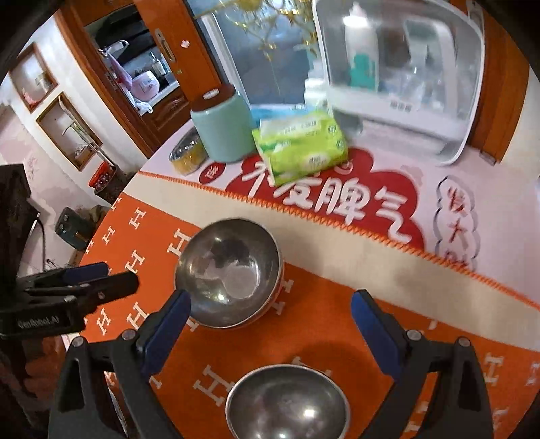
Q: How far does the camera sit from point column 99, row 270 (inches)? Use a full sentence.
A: From where the picture was taken, point column 99, row 270 is about 6.5 in away.
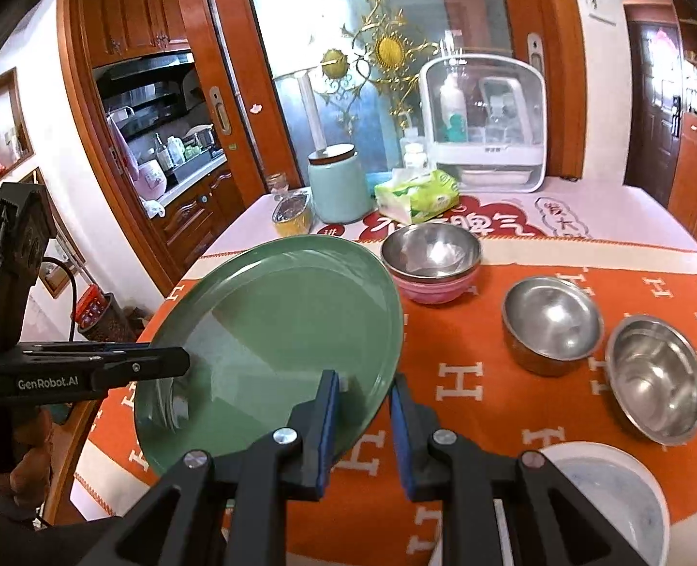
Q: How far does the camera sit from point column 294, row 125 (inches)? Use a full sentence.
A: From where the picture was taken, point column 294, row 125 is about 27.5 in away.
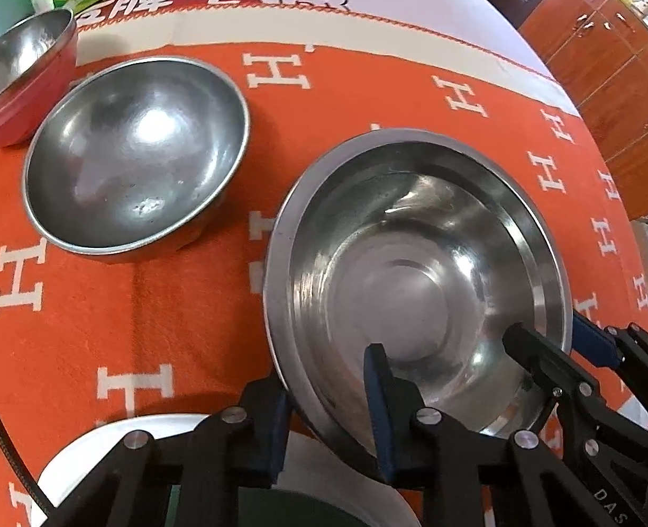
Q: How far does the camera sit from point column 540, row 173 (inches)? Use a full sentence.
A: From where the picture was taken, point column 540, row 173 is about 10.2 in away.
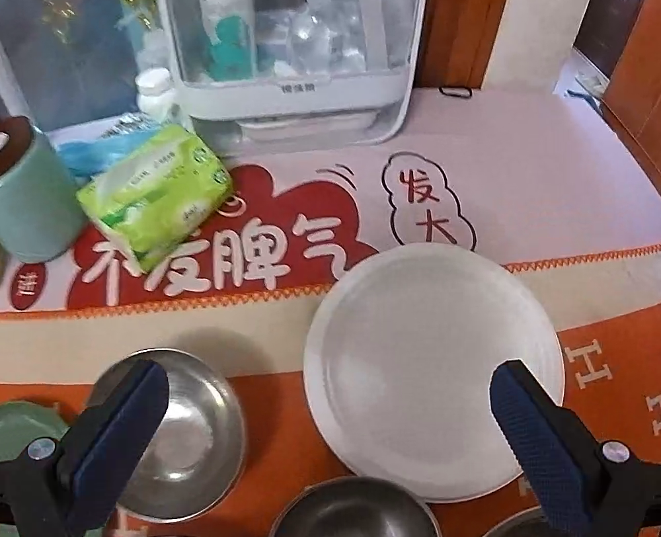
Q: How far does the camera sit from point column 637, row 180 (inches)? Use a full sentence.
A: From where the picture was taken, point column 637, row 180 is about 18.7 in away.
